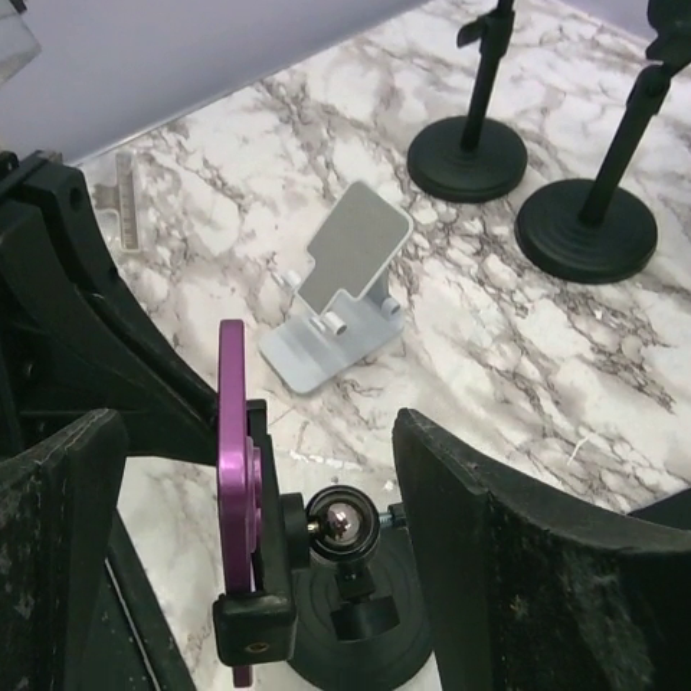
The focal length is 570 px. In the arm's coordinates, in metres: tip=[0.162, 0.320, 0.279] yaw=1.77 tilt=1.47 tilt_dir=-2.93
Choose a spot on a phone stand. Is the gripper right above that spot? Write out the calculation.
Phone stand: pixel (333, 295)
Where the gripper would land: (261, 440)
Error right in the image ≈ 0.024 m
Error up in the image ≈ 0.188 m
Image right, in the arm's axes = (cos(yaw), sin(yaw)) = (cos(1.77), sin(1.77)) = (-0.198, 0.980)
Image up, in the arm's axes = (-sin(yaw), cos(yaw)) = (-0.980, -0.198)
Move = error right × image right + error up × image up = 0.024 × (-0.198, 0.980) + 0.188 × (-0.980, -0.198) = (-0.189, -0.014) m
New position = tip + move = (0.162, 0.320) + (-0.189, -0.014) = (-0.027, 0.306) m
Distance to move = √((-0.189)² + (-0.014)²) = 0.190 m
Lined up (within 0.02 m)? 0.190 ≥ 0.02, so no
